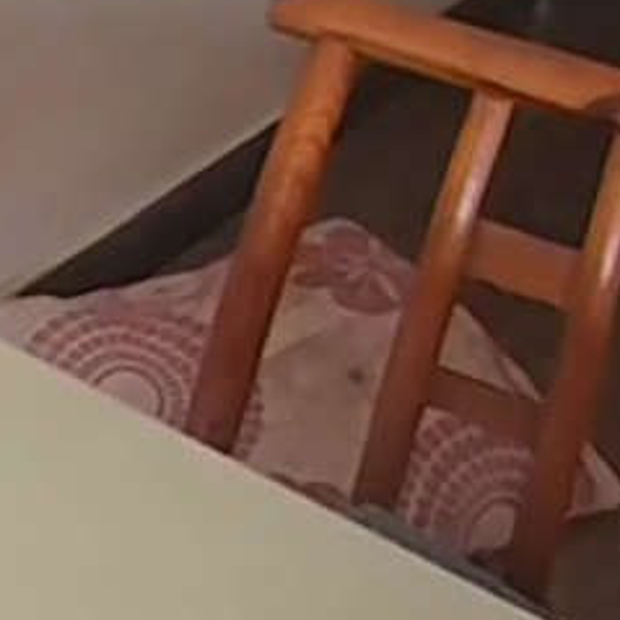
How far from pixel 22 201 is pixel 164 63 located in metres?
0.219

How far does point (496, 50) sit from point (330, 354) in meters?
0.606

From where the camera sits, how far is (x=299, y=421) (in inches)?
57.50

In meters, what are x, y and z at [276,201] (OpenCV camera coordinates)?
(-0.022, -0.070, 0.944)

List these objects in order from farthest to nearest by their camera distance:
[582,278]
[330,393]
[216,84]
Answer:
[216,84] → [330,393] → [582,278]

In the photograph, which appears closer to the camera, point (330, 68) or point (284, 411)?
point (330, 68)

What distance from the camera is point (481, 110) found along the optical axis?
935mm

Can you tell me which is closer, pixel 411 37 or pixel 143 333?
pixel 411 37

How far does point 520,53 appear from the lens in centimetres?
91.0

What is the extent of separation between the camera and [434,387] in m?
0.962

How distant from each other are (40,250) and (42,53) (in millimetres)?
219

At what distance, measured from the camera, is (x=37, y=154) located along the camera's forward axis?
4.976 feet

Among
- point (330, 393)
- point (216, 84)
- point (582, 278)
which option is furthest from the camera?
point (216, 84)

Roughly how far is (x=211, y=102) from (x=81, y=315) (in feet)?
1.004

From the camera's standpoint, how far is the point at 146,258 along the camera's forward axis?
170.2 centimetres

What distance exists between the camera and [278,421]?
1.462 meters

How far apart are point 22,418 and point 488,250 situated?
406 mm

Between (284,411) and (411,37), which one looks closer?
(411,37)

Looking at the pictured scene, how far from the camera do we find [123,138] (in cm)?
159.0

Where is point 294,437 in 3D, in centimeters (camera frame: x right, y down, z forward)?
(-1.5, 12.4, 145.8)

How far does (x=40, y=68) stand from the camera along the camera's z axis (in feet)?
4.834

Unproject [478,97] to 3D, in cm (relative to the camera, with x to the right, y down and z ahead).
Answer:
(10.8, -13.6, 93.1)

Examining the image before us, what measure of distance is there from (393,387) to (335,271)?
651 millimetres
